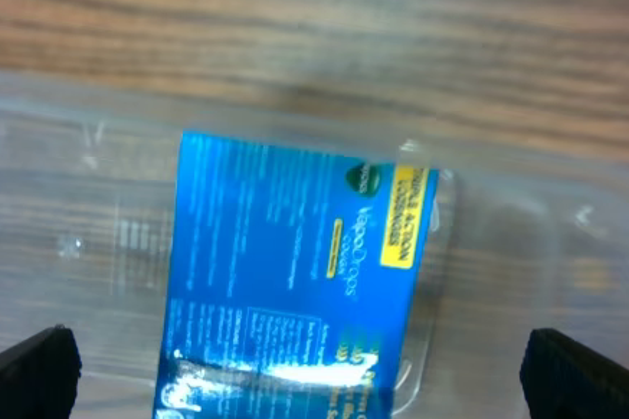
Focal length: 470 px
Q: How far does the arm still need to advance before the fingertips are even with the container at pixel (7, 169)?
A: 0.098 m.
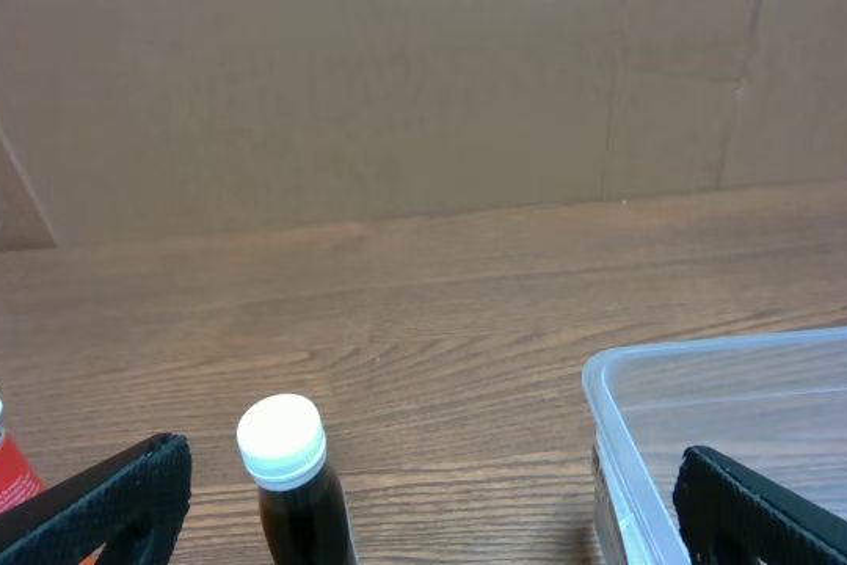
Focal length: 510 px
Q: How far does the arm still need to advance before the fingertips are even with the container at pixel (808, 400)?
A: 0.118 m.
